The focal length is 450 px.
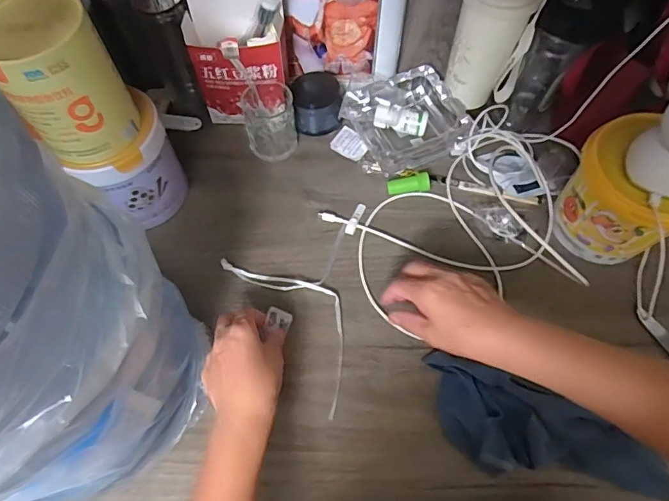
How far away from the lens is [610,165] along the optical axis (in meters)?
0.472

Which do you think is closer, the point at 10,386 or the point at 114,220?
the point at 10,386

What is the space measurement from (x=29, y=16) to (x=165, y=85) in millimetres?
276

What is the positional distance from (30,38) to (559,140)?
2.032ft

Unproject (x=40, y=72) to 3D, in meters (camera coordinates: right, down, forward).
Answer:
(-0.243, -0.148, 0.359)

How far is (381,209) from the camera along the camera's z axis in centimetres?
59.8

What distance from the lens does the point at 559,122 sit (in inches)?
24.50

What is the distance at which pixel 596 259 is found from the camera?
0.560 m

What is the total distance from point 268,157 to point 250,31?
0.161 meters

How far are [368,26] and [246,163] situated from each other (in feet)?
0.804

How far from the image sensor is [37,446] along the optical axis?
261 mm

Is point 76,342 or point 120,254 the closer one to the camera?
point 76,342

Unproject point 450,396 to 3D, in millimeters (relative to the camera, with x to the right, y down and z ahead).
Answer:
(119, 151, 474)

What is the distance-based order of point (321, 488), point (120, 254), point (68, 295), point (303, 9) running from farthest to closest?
point (303, 9), point (321, 488), point (120, 254), point (68, 295)

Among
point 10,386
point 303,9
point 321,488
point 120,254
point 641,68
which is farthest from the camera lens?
point 303,9

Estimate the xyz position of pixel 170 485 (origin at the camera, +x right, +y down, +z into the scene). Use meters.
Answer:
(-0.165, 0.238, 0.446)

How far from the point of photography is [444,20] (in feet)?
2.014

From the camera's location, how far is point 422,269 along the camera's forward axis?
17.89 inches

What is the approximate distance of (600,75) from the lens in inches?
21.54

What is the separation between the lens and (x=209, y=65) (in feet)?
1.857

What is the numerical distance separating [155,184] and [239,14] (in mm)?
235

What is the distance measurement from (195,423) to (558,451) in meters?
0.372

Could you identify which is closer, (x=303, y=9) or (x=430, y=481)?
(x=430, y=481)
